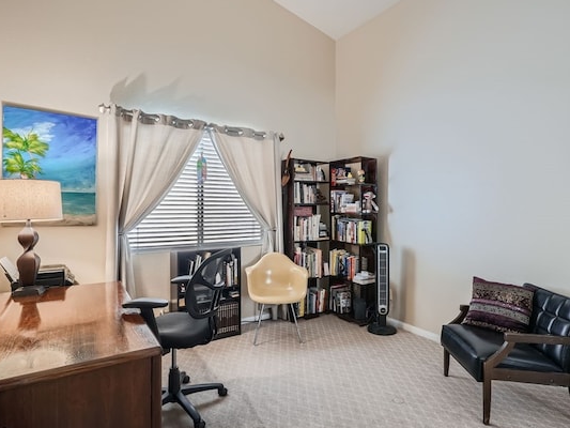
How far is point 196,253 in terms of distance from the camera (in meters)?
3.28

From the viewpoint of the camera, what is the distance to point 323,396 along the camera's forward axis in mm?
2217

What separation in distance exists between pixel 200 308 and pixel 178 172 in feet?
5.25

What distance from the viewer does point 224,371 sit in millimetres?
2587

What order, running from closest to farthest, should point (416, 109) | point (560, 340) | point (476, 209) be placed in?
point (560, 340) < point (476, 209) < point (416, 109)

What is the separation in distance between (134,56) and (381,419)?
361cm

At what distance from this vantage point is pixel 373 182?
3.74 m

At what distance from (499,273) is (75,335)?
3.06m

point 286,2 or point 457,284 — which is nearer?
point 457,284

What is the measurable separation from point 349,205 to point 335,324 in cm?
139

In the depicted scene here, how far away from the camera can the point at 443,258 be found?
3.14m

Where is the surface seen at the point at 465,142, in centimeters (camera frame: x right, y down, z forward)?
(171, -67, 295)

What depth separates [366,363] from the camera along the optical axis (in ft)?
8.87

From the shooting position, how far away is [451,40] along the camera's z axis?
3.08 metres

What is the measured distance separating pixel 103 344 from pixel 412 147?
3261 millimetres

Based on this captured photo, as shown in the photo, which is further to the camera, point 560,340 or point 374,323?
point 374,323

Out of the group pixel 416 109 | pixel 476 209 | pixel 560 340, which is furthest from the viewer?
pixel 416 109

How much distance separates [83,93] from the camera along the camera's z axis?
285 cm

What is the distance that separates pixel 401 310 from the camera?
3.55m

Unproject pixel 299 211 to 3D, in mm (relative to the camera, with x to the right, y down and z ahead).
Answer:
(193, -32, 3954)

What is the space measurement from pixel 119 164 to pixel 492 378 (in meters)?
3.30

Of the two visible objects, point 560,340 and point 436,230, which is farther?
point 436,230

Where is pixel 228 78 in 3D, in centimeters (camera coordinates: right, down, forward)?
(-63, -151, 362)
